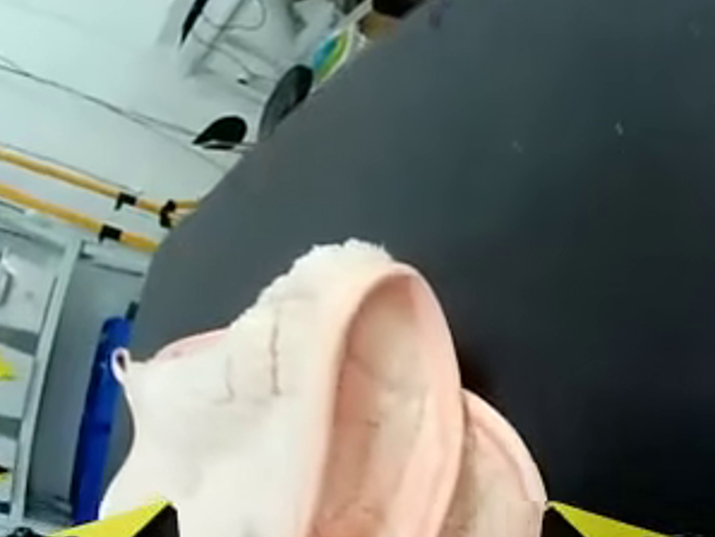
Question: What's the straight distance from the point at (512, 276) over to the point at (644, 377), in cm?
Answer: Around 5.3 cm.

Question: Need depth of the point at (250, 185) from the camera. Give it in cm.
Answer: 41.7 cm or so.

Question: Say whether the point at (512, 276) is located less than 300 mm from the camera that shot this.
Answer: yes

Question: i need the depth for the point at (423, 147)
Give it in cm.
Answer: Roughly 20.7 cm.

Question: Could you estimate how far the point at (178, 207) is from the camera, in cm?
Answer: It's about 207.7 cm away.

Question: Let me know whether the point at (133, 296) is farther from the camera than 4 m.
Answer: no

